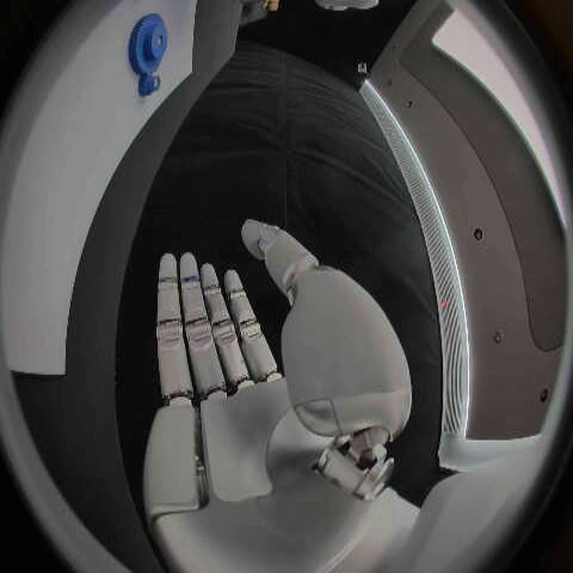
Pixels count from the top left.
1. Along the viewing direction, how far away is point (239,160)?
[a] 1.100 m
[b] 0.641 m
b
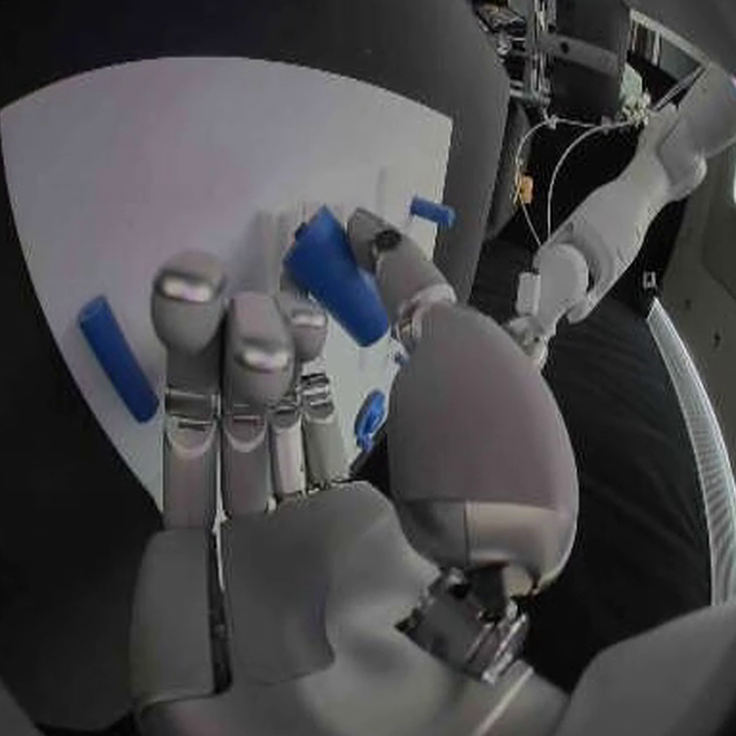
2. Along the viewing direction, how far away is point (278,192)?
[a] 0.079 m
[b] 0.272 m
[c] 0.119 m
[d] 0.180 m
c
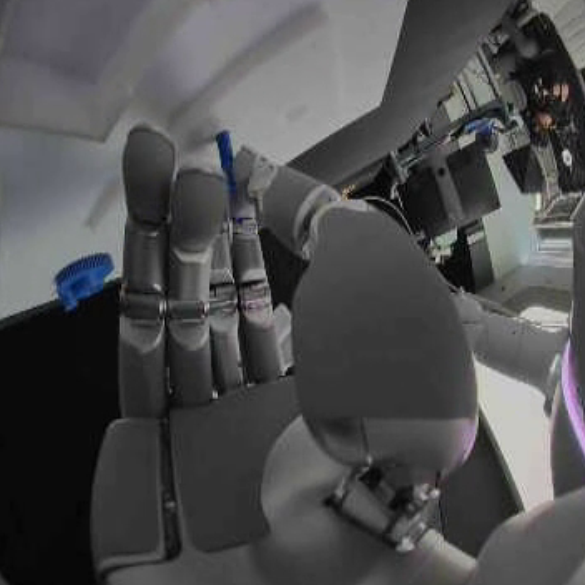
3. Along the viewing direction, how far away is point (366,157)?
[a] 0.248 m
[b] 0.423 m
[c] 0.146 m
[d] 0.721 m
b
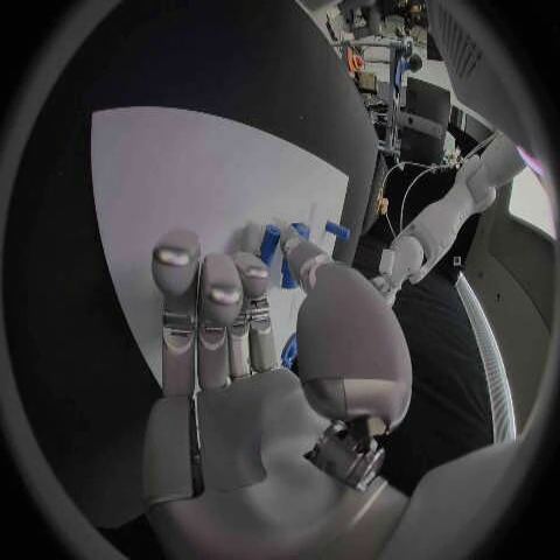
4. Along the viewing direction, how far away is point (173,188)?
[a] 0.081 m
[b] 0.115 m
a
